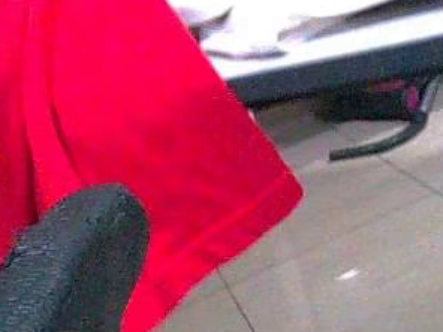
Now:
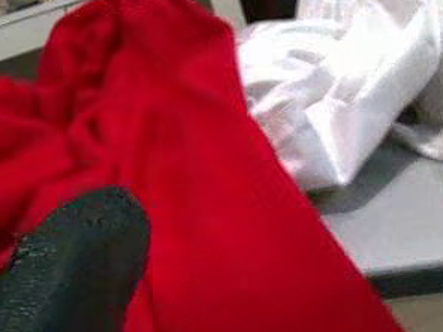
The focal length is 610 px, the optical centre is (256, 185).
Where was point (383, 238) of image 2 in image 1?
[252, 60]
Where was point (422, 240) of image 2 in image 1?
[281, 57]
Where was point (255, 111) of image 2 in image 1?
out of view
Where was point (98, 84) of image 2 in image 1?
out of view
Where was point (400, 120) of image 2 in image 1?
out of view
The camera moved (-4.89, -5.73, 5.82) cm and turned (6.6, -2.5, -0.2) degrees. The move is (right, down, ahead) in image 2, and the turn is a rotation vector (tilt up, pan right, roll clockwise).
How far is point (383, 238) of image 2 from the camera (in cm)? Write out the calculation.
Match in image 1: (252, 60)
Lens distortion: small
With the camera's turn undone = (252, 60) rotated by (-6.6, 2.5, 0.2) degrees = (279, 132)
Shift in y = 132 - 238 = -106 px
Pixels from centre = 132 - 185 = -53 px
Depth = (focal length × move down - pixels from centre × move ahead) / shift = (610 × (-5.73) - (-53) × 5.82) / (-106) = (-3495.3 - (-308.46)) / (-106) = -3186.84 / (-106) = 30.1 cm
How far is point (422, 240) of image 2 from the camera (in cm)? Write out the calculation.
Match in image 1: (281, 57)
Lens distortion: small
With the camera's turn undone = (281, 57) rotated by (-6.6, 2.5, 0.2) degrees = (307, 129)
Shift in x = 307 - 422 = -115 px
Pixels from centre = 307 - 256 = 51 px
Depth = (focal length × move right - pixels from centre × move ahead) / shift = (610 × (-4.89) - 51 × 5.82) / (-115) = (-2982.9 - 296.82) / (-115) = -3279.72 / (-115) = 28.5 cm
